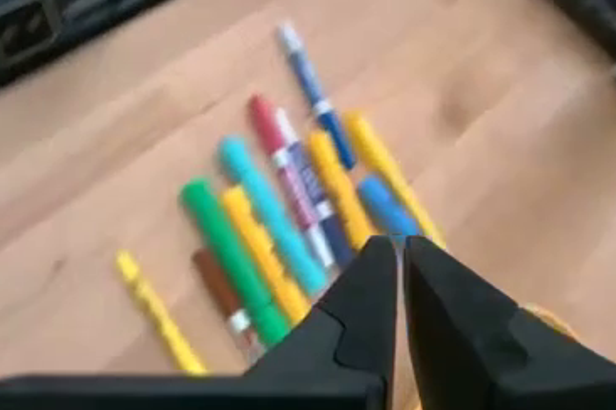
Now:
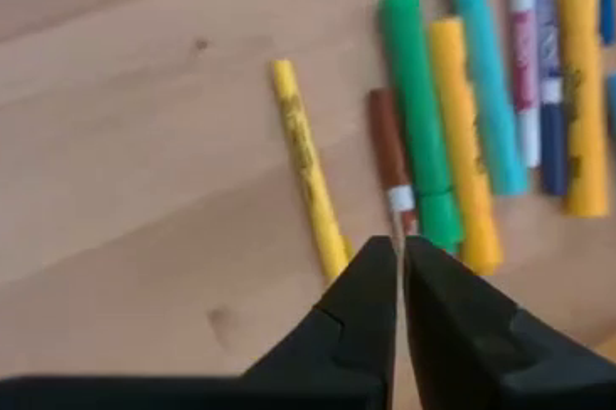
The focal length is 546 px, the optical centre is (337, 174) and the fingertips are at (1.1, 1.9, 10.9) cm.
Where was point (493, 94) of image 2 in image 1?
[281, 226]
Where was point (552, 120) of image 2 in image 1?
[331, 228]
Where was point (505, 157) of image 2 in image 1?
[305, 264]
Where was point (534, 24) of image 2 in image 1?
[295, 171]
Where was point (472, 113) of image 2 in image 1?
[268, 243]
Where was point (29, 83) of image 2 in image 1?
out of view
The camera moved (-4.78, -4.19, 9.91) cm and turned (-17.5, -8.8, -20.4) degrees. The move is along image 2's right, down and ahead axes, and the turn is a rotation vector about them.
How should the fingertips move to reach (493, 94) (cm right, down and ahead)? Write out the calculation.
In image 1: (281, 226)
Lens distortion: small
With the camera's turn undone = (281, 226) rotated by (17.5, 8.8, 20.4) degrees = (379, 52)
Shift in x = 379 - 493 = -114 px
Pixels from centre = 379 - 337 = 42 px
Depth = (focal length · move right - pixels from centre · move ahead) / shift = (546 · (-4.78) - 42 · 9.91) / (-114) = (-2609.88 - 416.22) / (-114) = -3026.1 / (-114) = 26.5 cm
Right of the camera = (x - centre x) · depth / focal length = (493 - 337) · 26.5 / 546 = 7.6 cm
Down from the camera = (y - centre y) · depth / focal length = (94 - 174) · 26.5 / 546 = -3.9 cm
Offset = (right, down, depth) - fingertips = (7.6, -3.9, 26.5) - (1.1, 1.9, 10.9) = (6.5, -5.8, 15.6) cm
Is that point where the fingertips would close? no
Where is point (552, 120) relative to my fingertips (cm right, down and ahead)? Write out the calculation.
In image 1: (331, 228)
Lens distortion: small
With the camera's turn undone = (331, 228) rotated by (17.5, 8.8, 20.4) degrees = (426, 72)
Shift in x = 426 - 552 = -126 px
Pixels from centre = 426 - 337 = 89 px
Depth = (focal length · move right - pixels from centre · move ahead) / shift = (546 · (-4.78) - 89 · 9.91) / (-126) = (-2609.88 - 881.99) / (-126) = -3491.87 / (-126) = 27.7 cm
Right of the camera = (x - centre x) · depth / focal length = (552 - 337) · 27.7 / 546 = 10.9 cm
Down from the camera = (y - centre y) · depth / focal length = (120 - 174) · 27.7 / 546 = -2.7 cm
Offset = (right, down, depth) - fingertips = (10.9, -2.7, 27.7) - (1.1, 1.9, 10.9) = (9.8, -4.6, 16.8) cm
Is that point where the fingertips would close? no
